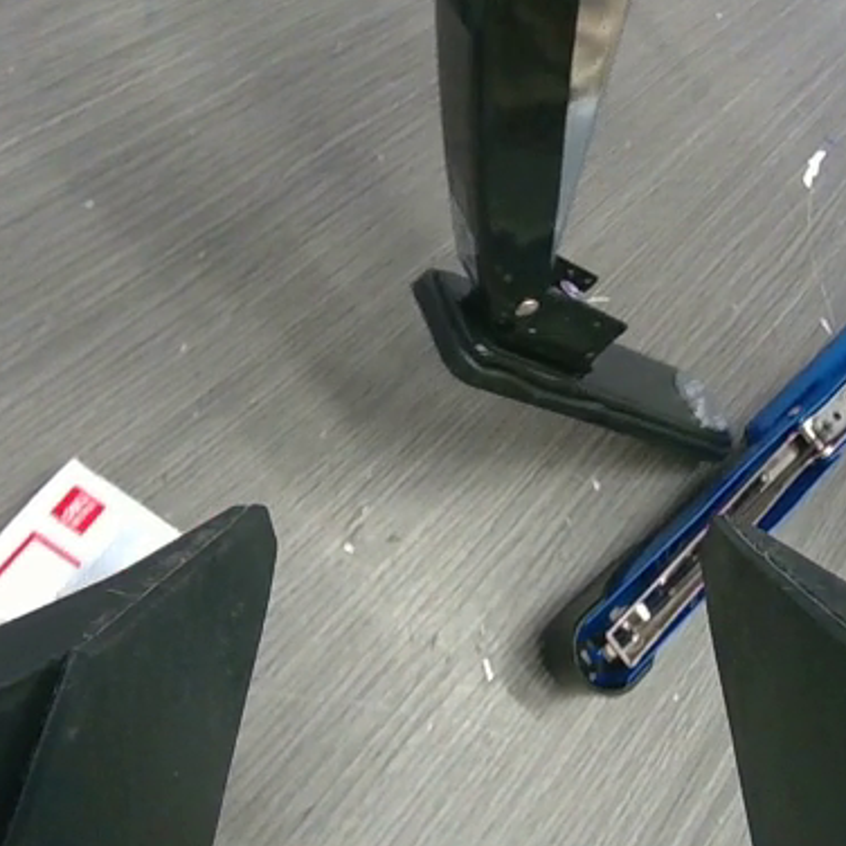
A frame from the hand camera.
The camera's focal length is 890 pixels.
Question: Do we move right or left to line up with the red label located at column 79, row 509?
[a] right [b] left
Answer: [b]

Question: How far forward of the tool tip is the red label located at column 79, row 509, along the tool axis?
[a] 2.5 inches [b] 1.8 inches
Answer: [b]

